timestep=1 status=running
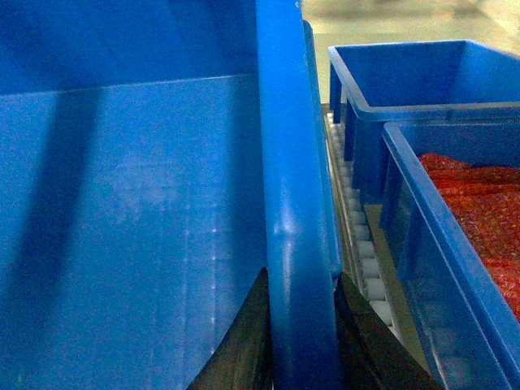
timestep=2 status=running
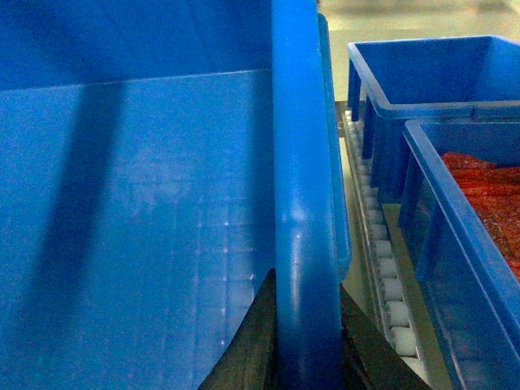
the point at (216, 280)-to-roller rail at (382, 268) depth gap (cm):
21.0
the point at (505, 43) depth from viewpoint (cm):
71.5
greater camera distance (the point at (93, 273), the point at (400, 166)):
point at (400, 166)
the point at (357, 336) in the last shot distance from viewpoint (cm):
7.2
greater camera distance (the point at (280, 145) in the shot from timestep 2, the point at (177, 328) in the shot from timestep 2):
point at (177, 328) in the shot from timestep 2
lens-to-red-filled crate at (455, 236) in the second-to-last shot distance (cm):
26.1
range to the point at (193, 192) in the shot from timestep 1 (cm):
26.4
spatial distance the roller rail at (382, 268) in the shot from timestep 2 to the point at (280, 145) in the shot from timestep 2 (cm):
40.6
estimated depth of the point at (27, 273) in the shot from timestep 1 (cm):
24.7
